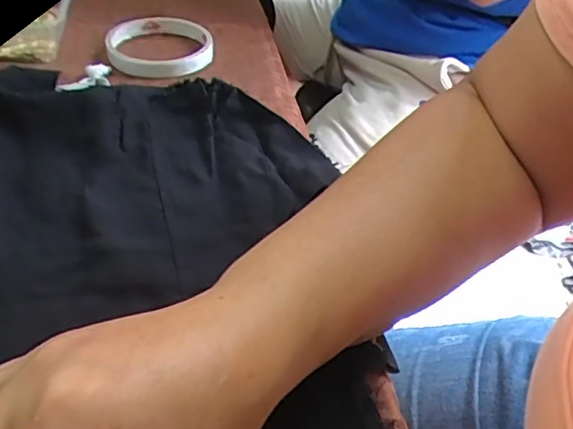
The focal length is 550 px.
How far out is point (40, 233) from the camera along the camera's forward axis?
286 mm

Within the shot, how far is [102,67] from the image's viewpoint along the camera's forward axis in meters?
0.41

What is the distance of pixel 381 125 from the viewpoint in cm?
62.2

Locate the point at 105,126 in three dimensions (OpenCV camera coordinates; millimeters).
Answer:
(-112, -55, 341)

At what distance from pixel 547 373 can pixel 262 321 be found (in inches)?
6.18

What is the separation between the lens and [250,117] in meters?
0.37

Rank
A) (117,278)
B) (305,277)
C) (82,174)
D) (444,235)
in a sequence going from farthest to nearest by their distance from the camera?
(82,174) > (117,278) > (444,235) > (305,277)

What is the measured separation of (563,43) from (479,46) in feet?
1.43

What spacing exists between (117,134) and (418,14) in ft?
1.55

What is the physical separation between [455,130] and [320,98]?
2.022ft

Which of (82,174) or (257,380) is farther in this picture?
(82,174)

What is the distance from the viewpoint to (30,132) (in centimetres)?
32.2

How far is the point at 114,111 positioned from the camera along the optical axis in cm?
35.0

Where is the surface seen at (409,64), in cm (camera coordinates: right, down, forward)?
(15.0, -18.2, 67.0)

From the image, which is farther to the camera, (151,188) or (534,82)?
(151,188)

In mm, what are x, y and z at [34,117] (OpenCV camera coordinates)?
(-149, -57, 325)

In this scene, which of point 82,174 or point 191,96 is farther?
point 191,96

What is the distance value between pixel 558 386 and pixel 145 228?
0.21 meters

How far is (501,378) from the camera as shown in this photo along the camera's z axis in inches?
15.17

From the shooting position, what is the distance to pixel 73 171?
319mm

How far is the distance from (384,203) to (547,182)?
9.4cm

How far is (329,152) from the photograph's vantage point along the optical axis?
0.62 m

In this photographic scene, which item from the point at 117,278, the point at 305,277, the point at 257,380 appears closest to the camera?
the point at 257,380
